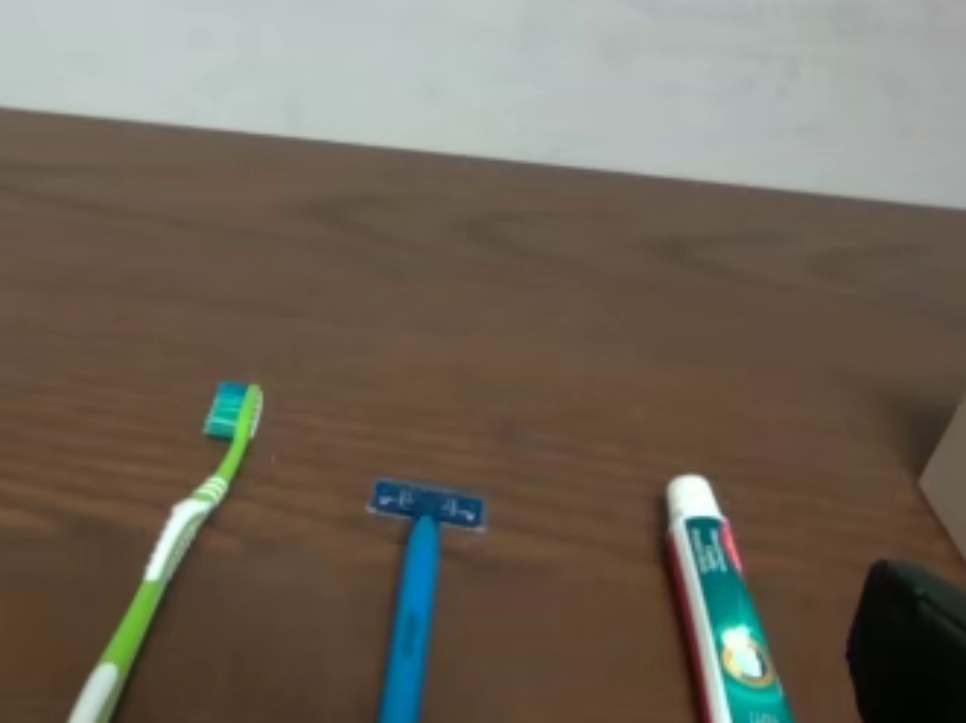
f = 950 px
To crop away whatever lies beyond the green toothbrush at (x=234, y=418), on the side opposite the blue razor at (x=436, y=508), which edge of the image would you trim, right or left? Answer in JSON.
Answer:
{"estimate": "left"}
If a divider were set up midway between the blue razor at (x=436, y=508) and the green toothbrush at (x=234, y=418), which compartment would the blue razor at (x=436, y=508) end up in, from the camera's view: right or left? Answer in JSON.
Answer:
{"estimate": "right"}
